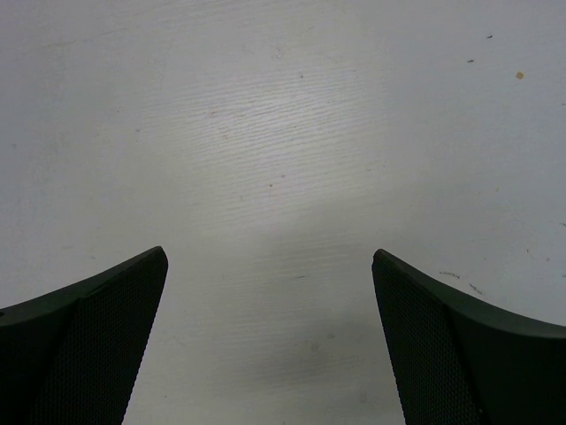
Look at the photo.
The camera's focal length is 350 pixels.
Operator: Report the depth value at the surface at 341,44. Use cm. Leave out the unit.
Robot: 26.5
Operator: is the surface at 126,100 further away than 20 centimetres from cam
Robot: yes
Operator: which one is more distant the surface at 356,135 or the surface at 93,339
Robot: surface at 356,135
Operator: What's the distance from my viewpoint to the surface at 365,328? Use cm. Leave out the unit.
Robot: 26.8
Operator: What distance separates the surface at 312,345 from the camera? Use cm. Leave out the unit.
Robot: 27.3
